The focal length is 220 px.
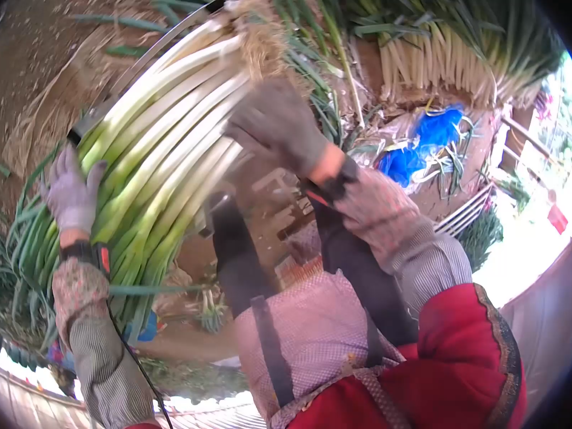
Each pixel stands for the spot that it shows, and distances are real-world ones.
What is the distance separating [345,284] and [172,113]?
43.0 centimetres

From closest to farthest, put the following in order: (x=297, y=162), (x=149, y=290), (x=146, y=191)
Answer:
(x=297, y=162), (x=146, y=191), (x=149, y=290)

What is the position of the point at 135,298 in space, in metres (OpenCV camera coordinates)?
(-0.335, 0.196, 0.382)

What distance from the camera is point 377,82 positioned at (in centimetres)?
73.4

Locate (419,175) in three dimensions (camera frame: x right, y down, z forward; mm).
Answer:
(909, -250, 1277)

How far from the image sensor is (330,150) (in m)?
0.273

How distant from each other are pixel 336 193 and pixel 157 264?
1.188ft

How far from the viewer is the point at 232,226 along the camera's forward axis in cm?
57.5

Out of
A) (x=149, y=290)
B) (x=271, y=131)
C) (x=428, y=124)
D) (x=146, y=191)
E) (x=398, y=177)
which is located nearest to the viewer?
(x=271, y=131)

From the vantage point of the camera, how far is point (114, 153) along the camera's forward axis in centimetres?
26.3

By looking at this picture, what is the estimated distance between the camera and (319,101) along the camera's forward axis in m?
0.686

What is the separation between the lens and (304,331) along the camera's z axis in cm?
39.4

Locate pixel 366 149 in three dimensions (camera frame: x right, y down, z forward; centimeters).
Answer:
(37.8, -29.7, 94.5)

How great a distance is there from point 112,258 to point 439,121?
1.412 meters

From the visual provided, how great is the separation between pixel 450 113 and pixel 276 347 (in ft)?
4.238

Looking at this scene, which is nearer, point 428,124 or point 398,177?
point 428,124

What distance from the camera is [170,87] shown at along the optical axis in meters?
0.261

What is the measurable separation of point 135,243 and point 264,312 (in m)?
0.288

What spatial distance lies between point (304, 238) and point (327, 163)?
0.515 m

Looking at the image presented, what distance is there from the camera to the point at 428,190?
4.852 feet

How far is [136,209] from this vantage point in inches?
12.54

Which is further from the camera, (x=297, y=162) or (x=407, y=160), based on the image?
(x=407, y=160)

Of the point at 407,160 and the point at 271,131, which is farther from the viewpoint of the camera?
the point at 407,160
